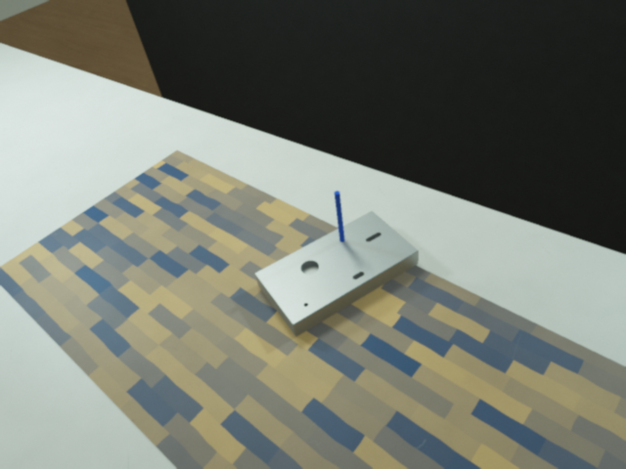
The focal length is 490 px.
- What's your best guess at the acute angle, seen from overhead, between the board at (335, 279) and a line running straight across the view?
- 32°
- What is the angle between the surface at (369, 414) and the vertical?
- 90°
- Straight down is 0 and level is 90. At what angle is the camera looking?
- 45°
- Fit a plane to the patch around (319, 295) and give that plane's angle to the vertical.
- 90°
